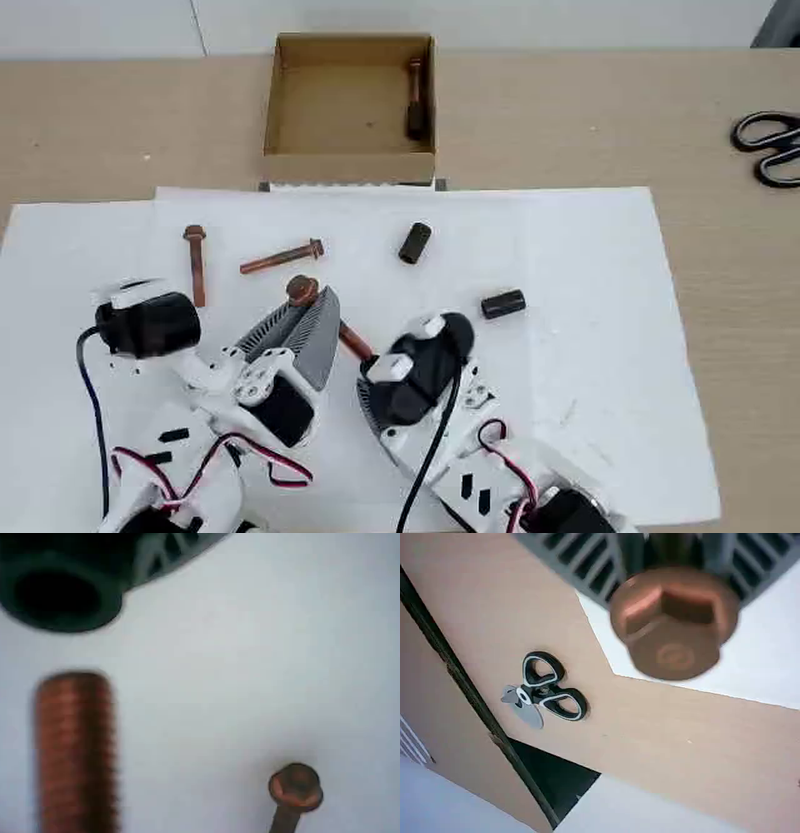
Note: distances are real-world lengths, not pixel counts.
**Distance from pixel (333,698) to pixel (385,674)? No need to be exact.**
41 mm

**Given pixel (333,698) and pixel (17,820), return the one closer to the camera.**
pixel (17,820)

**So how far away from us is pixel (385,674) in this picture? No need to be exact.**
244 mm

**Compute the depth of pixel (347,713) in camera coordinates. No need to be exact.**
243 mm

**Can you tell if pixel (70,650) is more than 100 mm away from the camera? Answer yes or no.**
yes

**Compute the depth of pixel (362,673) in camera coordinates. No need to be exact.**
245 mm

